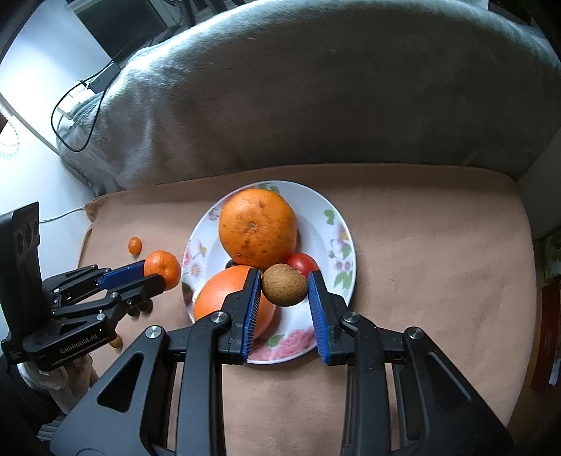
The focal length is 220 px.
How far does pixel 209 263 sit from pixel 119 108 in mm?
216

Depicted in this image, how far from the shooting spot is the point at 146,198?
341 mm

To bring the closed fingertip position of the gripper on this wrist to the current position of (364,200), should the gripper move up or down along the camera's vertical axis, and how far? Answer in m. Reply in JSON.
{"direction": "up", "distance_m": 0.059}

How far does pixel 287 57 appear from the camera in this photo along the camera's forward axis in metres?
0.121

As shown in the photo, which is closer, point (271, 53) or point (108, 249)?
point (271, 53)

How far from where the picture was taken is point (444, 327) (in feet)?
0.449

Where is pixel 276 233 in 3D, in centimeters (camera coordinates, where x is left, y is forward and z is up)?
(0.4, 17.7, -0.9)

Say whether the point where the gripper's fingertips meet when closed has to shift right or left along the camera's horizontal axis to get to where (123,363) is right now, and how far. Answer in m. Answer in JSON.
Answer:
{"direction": "left", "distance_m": 0.052}

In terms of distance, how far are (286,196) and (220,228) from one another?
0.075 meters

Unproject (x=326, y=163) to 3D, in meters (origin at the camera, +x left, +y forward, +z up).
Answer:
(-0.049, 0.228, 0.064)

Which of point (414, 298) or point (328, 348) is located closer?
point (328, 348)

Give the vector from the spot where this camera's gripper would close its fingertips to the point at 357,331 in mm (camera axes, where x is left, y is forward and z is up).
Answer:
(-27, -60, -4)

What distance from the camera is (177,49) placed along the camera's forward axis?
4.71 inches

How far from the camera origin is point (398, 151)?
18.7cm

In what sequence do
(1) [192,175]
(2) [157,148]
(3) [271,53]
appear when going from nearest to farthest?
(3) [271,53], (2) [157,148], (1) [192,175]

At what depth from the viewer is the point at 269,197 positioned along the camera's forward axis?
0.183 m

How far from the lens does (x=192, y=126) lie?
18.6cm

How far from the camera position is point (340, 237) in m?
0.181

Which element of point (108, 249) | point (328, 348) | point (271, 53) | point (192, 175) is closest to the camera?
point (328, 348)

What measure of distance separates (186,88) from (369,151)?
0.595ft

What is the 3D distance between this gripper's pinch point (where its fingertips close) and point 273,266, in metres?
0.018

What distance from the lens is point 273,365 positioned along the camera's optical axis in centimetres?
17.5

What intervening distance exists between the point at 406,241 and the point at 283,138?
155 mm

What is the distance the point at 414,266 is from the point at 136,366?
209 mm

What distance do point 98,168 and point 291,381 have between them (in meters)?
0.502

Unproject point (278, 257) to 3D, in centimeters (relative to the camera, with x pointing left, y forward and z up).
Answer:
(0.2, 18.3, -3.0)
